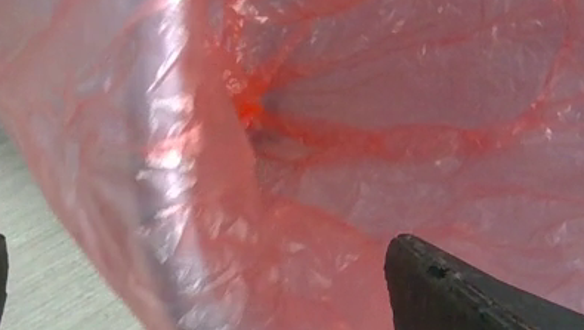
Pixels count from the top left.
The depth of the surface at (497, 70) is 0.298 meters.
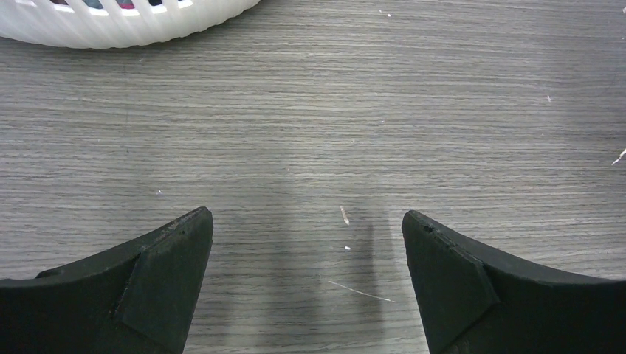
The depth of the surface at (65, 194) is 0.166 meters.
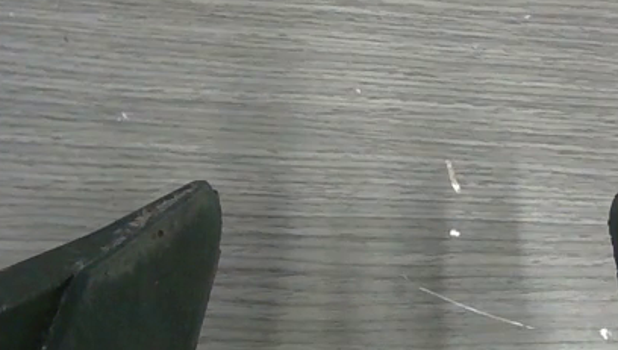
The depth of the surface at (314, 323) is 0.193 meters.
